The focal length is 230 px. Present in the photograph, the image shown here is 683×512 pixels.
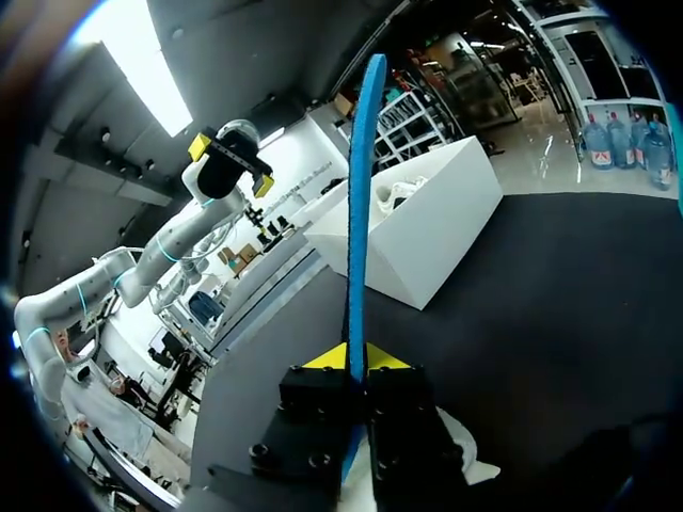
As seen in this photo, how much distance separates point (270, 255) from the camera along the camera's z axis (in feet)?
6.829

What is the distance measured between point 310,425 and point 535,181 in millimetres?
2424

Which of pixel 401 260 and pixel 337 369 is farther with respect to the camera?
pixel 401 260

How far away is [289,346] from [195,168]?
452 millimetres

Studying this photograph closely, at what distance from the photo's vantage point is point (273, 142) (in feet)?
13.121

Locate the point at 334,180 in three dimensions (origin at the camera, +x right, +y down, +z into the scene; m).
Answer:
(-0.455, -1.613, 4.205)

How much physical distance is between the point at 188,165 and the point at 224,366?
4.756 m

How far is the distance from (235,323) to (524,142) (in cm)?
397.5

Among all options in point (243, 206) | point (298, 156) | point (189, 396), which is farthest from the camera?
point (298, 156)

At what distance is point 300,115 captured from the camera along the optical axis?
4.007 metres

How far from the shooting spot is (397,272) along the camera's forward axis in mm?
279

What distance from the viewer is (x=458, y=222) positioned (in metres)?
0.317

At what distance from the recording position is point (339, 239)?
1.143ft

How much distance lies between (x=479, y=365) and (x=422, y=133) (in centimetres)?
407.8

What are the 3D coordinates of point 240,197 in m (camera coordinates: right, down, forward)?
(-0.283, -0.156, 0.474)

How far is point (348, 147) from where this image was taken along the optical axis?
174.60 inches

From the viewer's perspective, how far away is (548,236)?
235 millimetres

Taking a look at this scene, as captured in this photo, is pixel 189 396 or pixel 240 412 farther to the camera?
pixel 189 396

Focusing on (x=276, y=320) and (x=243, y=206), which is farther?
(x=276, y=320)

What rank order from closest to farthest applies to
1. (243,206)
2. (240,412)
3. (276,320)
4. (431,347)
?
(431,347), (240,412), (243,206), (276,320)

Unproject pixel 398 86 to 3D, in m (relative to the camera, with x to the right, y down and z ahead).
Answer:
(0.564, -2.421, 2.355)

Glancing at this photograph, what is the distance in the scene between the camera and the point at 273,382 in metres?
0.389

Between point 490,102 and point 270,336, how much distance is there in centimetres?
547.5
